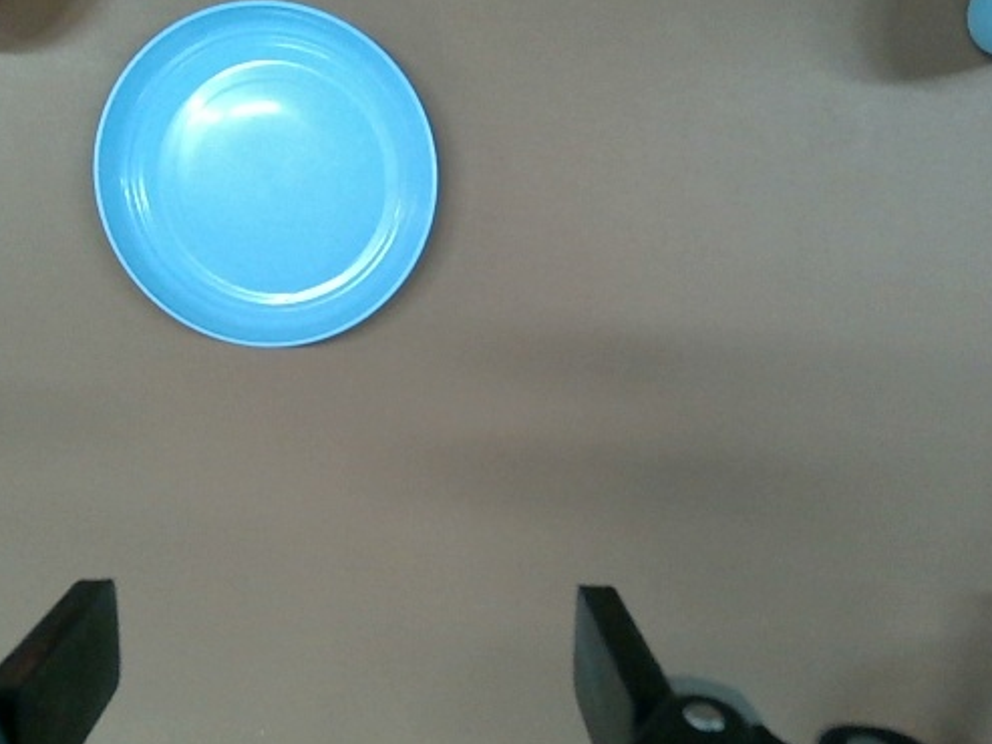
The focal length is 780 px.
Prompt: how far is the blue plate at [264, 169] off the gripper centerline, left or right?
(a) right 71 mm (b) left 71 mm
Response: b

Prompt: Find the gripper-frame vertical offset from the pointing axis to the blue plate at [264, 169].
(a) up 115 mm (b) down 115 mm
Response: a

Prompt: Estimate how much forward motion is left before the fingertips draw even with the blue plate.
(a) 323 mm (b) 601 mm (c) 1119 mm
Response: a

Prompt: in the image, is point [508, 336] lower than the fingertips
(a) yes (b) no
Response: b

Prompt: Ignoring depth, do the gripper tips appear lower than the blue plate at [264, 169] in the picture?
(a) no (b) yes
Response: b

